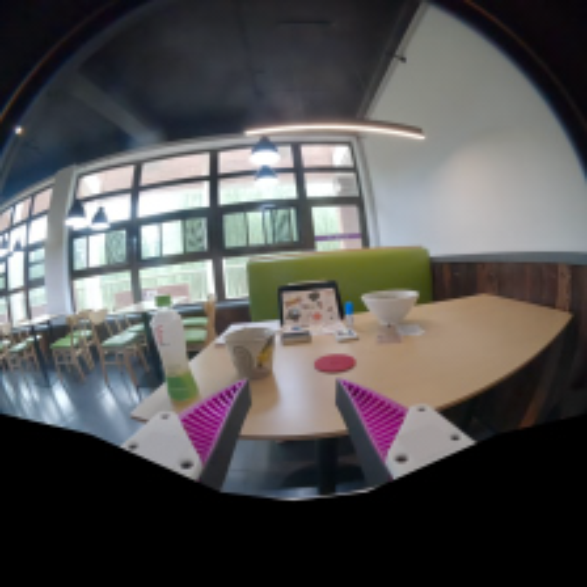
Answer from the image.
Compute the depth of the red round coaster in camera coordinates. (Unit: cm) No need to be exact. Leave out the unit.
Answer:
47
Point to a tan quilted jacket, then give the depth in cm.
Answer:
Not in view.
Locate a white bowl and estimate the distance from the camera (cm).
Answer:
(391,310), 65 cm
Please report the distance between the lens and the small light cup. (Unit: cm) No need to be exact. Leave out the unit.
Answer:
42
